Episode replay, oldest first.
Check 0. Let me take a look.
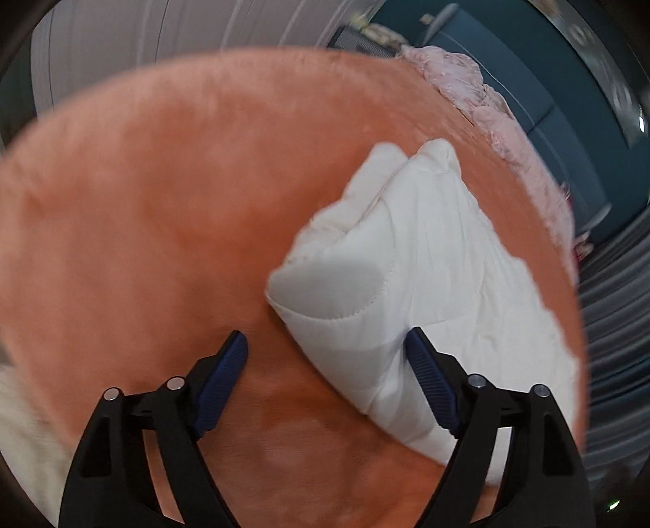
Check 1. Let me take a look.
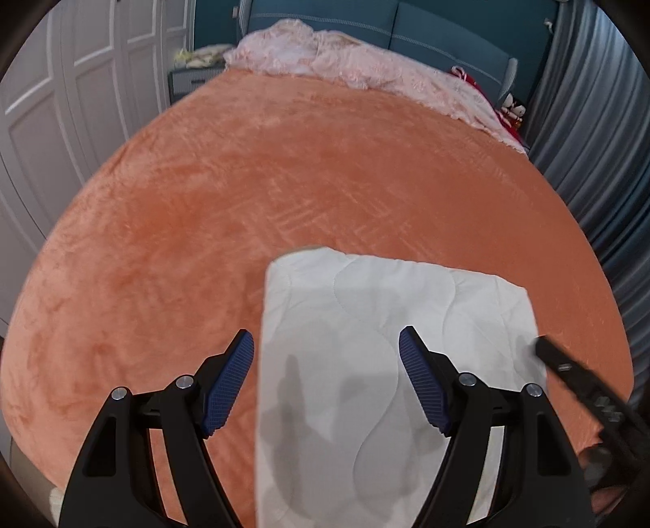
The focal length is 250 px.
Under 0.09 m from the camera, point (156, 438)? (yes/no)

No

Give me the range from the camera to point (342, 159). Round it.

Approx. 0.49 m

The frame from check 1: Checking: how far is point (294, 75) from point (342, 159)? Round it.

Approx. 0.81 m

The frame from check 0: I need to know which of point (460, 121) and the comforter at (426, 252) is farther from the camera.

Point (460, 121)

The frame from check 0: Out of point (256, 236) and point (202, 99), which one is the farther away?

Point (202, 99)

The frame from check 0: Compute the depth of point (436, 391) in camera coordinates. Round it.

Approx. 0.08 m

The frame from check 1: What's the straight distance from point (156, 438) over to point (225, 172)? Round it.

Approx. 0.42 m

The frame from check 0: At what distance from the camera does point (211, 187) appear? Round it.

Approx. 0.14 m

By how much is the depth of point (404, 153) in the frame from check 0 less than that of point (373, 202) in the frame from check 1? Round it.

0.11 m

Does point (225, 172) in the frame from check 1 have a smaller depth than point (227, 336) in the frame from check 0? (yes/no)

No

